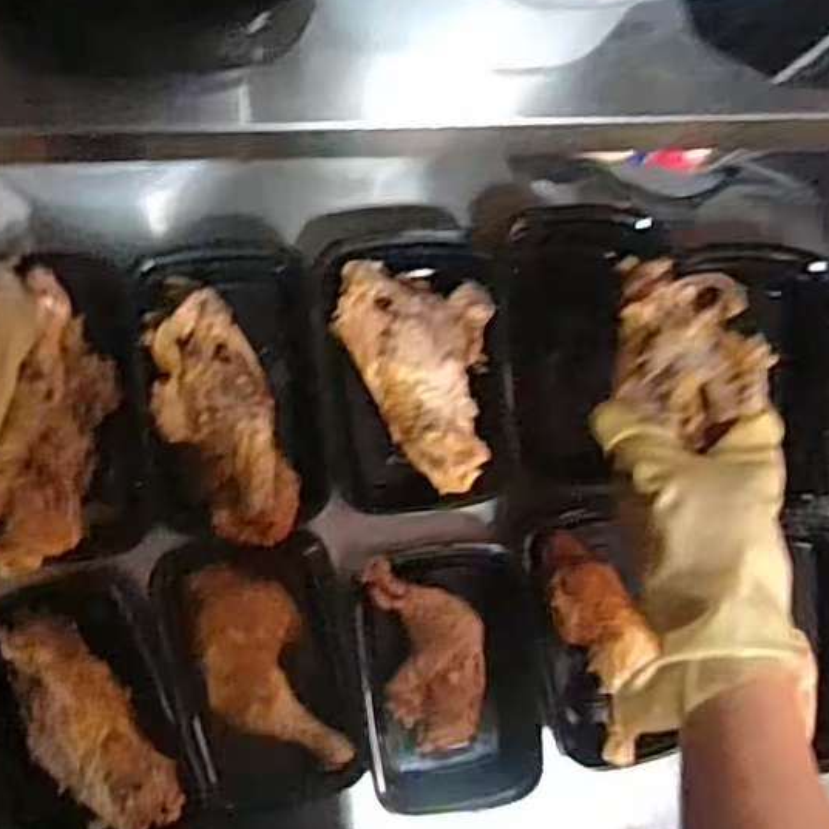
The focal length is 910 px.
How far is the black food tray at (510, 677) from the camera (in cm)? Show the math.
Endpoints: (435, 543), (462, 811)
Actual span ≈ 21.4 cm
Span in the image = √((462 − 435)² + (811 − 543)²) = 269 px
Depth = focal length × actual span / span in the image = 910 × 21.4 / 269 = 72.4 cm
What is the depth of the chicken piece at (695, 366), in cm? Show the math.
Endpoints: (695, 273), (695, 451)
Actual span ≈ 11.6 cm
Span in the image = 451 − 273 = 178 px
Depth = focal length × actual span / span in the image = 910 × 11.6 / 178 = 59.3 cm
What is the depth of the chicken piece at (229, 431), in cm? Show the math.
Endpoints: (176, 298), (269, 546)
Actual span ≈ 18.9 cm
Span in the image = √((269 − 176)² + (546 − 298)²) = 265 px
Depth = focal length × actual span / span in the image = 910 × 18.9 / 265 = 64.9 cm
